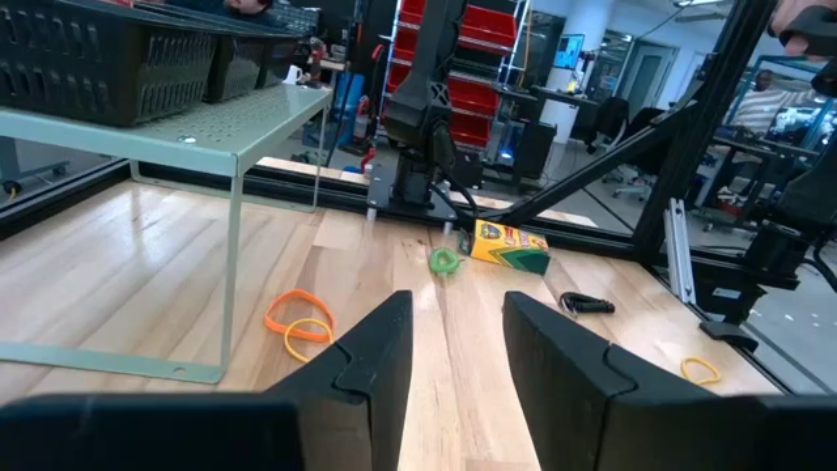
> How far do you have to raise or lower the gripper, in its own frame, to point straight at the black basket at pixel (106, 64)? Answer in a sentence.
In the gripper frame, the vertical correction needed to align with the black basket at pixel (106, 64) is 0.065 meters up.
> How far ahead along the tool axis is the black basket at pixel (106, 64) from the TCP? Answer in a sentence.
To be level with the black basket at pixel (106, 64), the gripper must still advance 0.115 meters.
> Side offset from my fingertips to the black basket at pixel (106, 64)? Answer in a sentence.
The lateral offset of the black basket at pixel (106, 64) from the gripper fingertips is 0.159 meters left.
